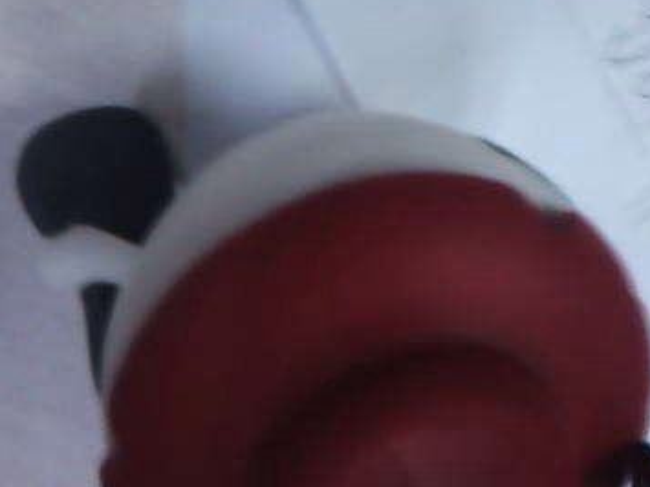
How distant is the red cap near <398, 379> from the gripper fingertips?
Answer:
roughly 2.2 centimetres
